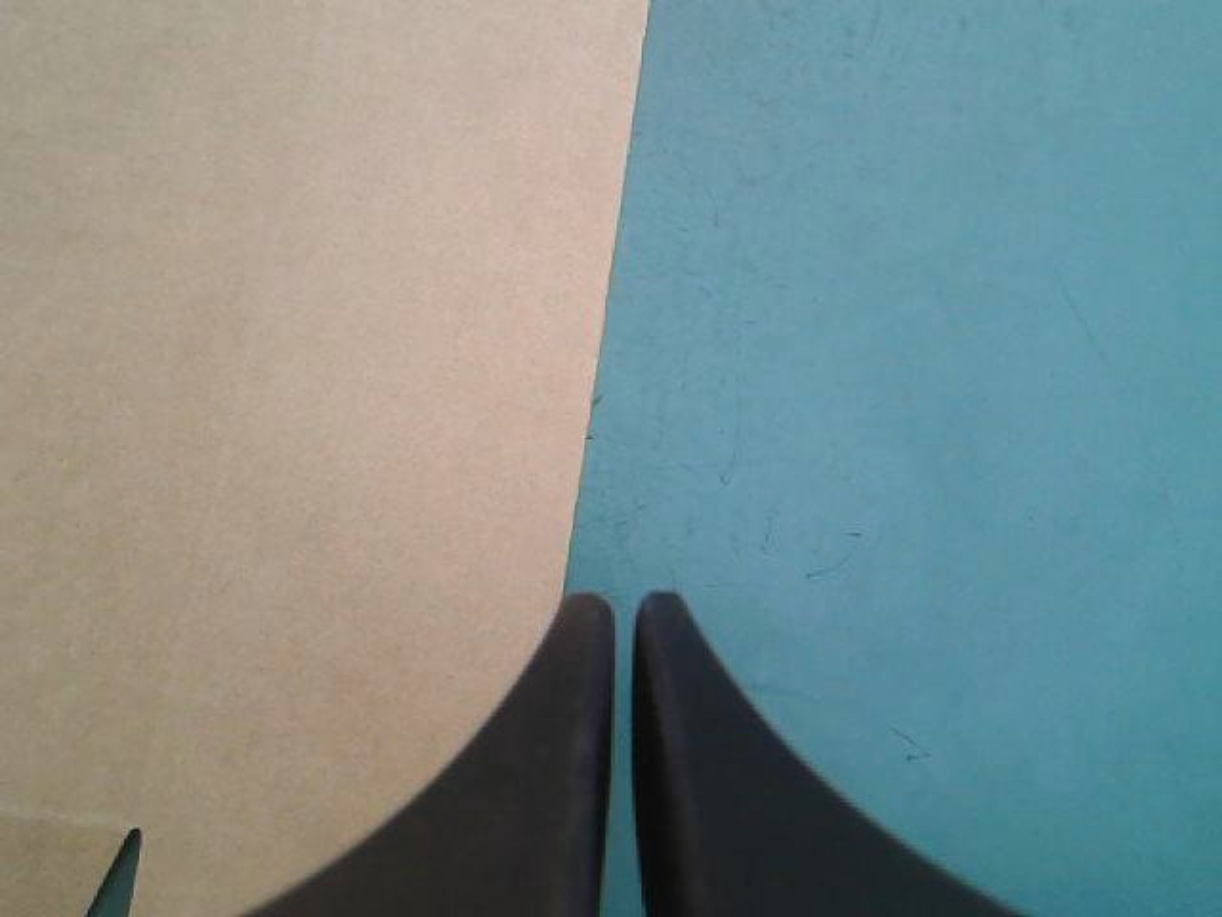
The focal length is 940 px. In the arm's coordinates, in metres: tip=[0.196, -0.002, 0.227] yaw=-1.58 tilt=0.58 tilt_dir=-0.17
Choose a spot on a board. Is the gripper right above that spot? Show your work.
Board: at (289, 383)
Where the gripper would land: (553, 634)
Error right in the image ≈ -0.079 m
Error up in the image ≈ 0.070 m
Image right, in the arm's axes = (cos(yaw), sin(yaw)) = (cos(-1.58), sin(-1.58)) = (-0.009, -1.000)
Image up, in the arm's axes = (-sin(yaw), cos(yaw)) = (1.000, -0.009)
Move = error right · image right + error up · image up = -0.079 · (-0.009, -1.000) + 0.070 · (1.000, -0.009) = (0.071, 0.078) m
Goal = tip + move = (0.196, -0.002) + (0.071, 0.078) = (0.267, 0.076) m
Distance to move = √(0.071² + 0.078²) = 0.105 m
Lined up (within 0.02 m)? 0.105 ≥ 0.02, so no
